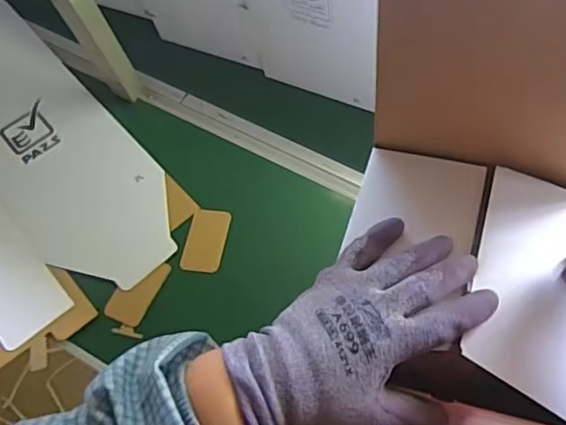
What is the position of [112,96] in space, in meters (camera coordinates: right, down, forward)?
(-0.252, -0.179, 0.872)

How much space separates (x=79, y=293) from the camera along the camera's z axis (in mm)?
736

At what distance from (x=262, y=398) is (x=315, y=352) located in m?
0.04

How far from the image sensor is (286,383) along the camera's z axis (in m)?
0.33

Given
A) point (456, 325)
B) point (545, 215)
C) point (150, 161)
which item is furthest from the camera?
point (150, 161)

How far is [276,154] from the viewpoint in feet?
2.60

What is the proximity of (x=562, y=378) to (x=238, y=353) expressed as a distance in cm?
21.0

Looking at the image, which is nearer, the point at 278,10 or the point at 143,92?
the point at 278,10

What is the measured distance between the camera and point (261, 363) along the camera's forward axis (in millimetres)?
339

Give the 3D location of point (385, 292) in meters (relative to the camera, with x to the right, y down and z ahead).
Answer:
(0.068, 0.051, 0.357)

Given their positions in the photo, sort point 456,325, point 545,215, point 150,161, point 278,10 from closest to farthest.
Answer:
1. point 456,325
2. point 545,215
3. point 278,10
4. point 150,161

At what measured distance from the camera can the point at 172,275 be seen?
29.02 inches

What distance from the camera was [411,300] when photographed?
0.35 meters

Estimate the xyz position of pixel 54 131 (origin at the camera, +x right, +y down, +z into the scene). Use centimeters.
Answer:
(-32.5, -12.2, 85.3)

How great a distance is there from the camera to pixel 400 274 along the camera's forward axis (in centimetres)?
36.9

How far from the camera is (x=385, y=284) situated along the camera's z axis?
0.36m

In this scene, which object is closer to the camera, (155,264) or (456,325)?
(456,325)

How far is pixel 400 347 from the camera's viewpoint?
13.42 inches

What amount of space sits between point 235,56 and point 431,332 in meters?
0.63

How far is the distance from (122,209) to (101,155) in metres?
0.10

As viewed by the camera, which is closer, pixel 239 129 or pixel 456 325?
pixel 456 325

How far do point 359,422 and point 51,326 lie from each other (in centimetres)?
49.3

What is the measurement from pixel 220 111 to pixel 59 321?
0.35m
